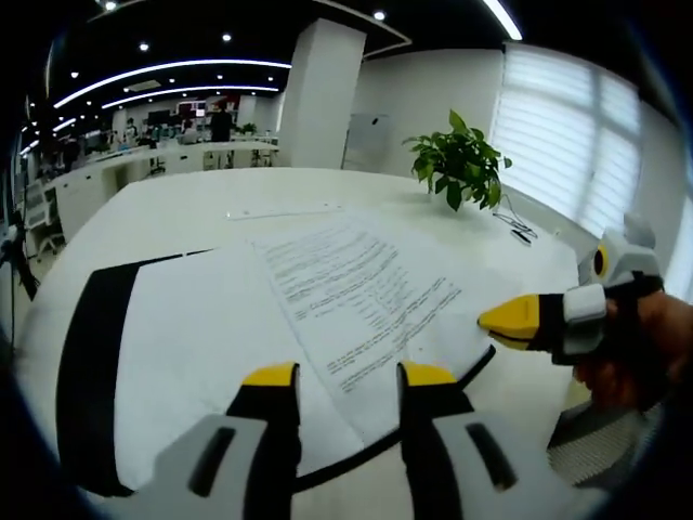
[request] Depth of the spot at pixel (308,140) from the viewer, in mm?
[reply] approx. 2481 mm
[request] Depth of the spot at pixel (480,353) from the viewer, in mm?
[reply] approx. 202 mm
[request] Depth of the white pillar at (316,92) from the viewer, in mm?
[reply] approx. 2169 mm
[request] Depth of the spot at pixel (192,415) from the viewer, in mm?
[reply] approx. 104 mm
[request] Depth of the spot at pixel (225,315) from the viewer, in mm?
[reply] approx. 195 mm
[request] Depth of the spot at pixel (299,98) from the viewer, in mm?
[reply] approx. 2152 mm
